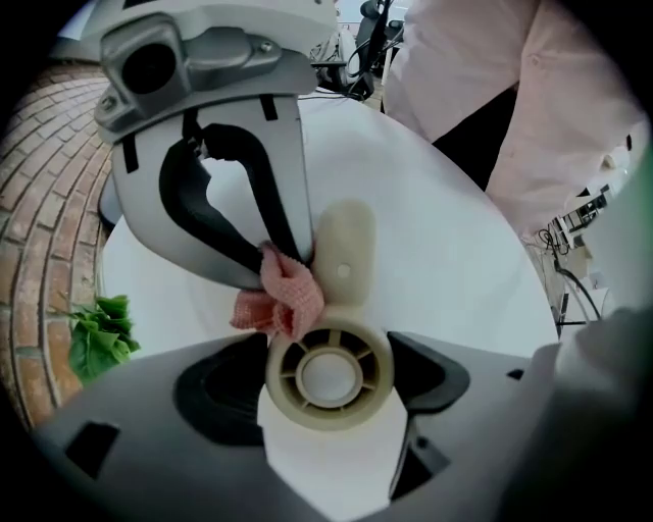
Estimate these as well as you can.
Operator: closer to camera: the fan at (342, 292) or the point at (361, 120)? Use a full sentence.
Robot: Of the fan at (342, 292) and the point at (361, 120), nearest the camera position is the fan at (342, 292).
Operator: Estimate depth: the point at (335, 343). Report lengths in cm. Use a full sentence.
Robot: In camera coordinates, the point at (335, 343) has a depth of 7.5cm.
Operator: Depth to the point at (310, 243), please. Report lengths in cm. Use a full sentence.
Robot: The camera sees the point at (310, 243) at a depth of 8.1cm.
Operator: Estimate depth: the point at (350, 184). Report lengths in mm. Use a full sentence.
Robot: Along the camera's viewing axis, the point at (350, 184) is 140mm out.
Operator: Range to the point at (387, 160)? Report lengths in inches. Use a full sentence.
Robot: The distance between the lens and the point at (387, 160) is 5.8in.
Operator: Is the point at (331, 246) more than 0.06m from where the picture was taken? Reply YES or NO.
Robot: YES
